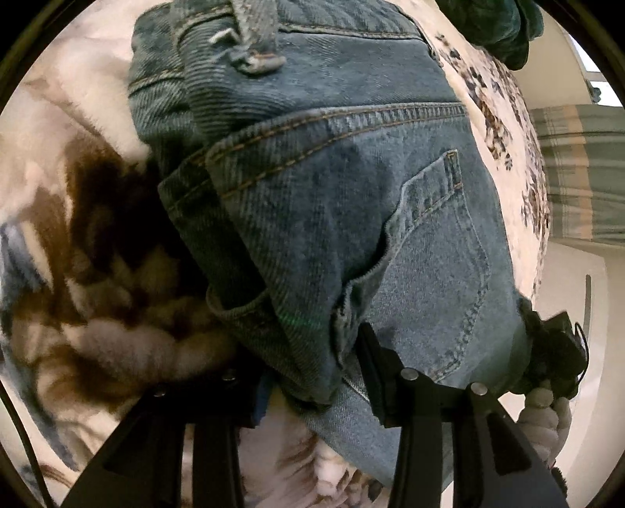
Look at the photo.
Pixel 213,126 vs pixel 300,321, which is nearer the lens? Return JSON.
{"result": "pixel 213,126"}
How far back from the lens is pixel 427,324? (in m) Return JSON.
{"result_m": 0.149}
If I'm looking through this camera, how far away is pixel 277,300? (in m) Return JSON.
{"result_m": 0.068}
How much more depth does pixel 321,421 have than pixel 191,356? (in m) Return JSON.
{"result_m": 0.036}
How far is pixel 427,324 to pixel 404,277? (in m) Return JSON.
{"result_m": 0.045}
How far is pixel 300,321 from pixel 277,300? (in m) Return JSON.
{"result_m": 0.011}
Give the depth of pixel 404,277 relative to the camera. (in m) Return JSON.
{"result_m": 0.132}
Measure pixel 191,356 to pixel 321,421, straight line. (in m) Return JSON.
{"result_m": 0.084}
